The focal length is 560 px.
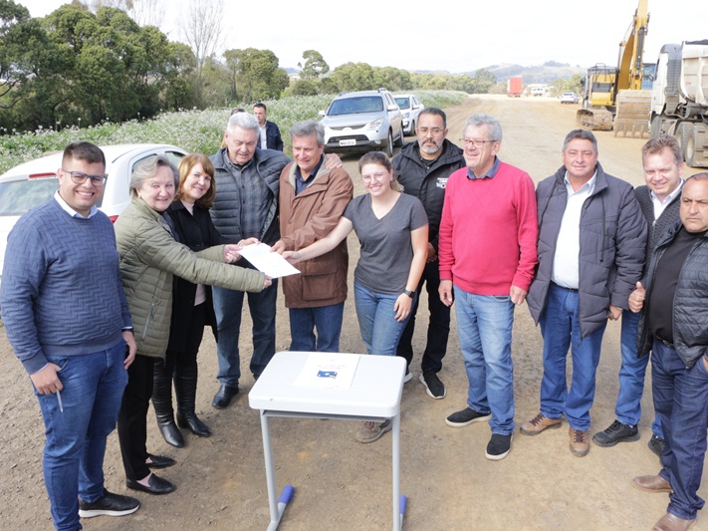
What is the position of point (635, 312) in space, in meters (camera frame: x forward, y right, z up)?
(3.30, 1.67, -0.28)

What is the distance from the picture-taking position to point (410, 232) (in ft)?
11.8

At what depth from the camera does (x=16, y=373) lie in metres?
4.89

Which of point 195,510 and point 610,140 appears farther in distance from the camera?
point 610,140

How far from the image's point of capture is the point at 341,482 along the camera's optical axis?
3.37 m

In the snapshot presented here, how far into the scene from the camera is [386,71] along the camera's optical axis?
60729 mm

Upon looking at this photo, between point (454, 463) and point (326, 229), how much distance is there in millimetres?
1712

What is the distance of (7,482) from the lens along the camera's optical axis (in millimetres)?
3459

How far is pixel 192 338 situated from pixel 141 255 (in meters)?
0.85

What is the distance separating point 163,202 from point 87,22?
87.7ft

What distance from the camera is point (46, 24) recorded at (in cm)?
2452

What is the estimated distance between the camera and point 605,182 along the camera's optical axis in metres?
3.23

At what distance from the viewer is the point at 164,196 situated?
3.15 meters

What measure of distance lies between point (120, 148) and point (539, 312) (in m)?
4.55

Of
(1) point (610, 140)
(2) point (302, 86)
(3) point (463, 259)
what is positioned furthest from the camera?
(2) point (302, 86)

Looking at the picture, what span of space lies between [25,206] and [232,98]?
106ft

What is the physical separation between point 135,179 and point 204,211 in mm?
670

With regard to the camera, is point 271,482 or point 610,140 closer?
point 271,482

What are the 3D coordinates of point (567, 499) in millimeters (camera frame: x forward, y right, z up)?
(3149, 1204, -1323)

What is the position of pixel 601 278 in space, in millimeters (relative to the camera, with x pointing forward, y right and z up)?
(3296, 1467, -77)

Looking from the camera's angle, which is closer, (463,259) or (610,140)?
(463,259)

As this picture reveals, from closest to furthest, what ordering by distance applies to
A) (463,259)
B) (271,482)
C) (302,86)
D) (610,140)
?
(271,482) < (463,259) < (610,140) < (302,86)

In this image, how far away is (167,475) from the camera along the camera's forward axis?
3490mm
